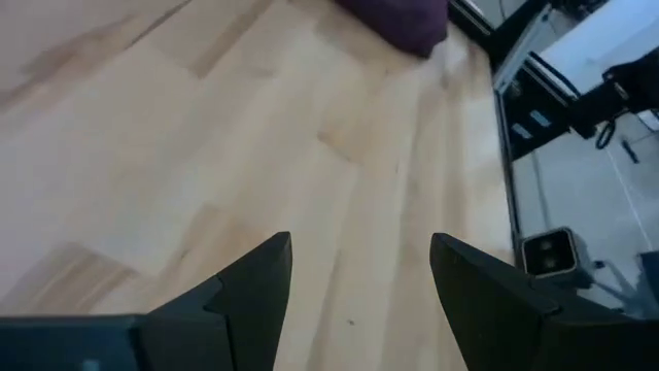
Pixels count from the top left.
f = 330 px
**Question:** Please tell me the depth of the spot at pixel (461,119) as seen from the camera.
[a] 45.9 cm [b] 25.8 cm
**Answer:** [a]

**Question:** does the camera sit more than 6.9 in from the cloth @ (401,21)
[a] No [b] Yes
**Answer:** [b]

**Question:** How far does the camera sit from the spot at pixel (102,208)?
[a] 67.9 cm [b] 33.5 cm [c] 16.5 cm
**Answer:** [c]

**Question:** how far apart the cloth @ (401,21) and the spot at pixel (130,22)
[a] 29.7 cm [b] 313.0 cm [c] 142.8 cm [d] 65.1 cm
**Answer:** [a]

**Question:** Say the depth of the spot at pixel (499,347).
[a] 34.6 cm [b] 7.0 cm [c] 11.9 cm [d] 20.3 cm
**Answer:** [b]

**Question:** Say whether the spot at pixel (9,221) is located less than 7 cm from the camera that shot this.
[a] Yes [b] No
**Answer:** [b]

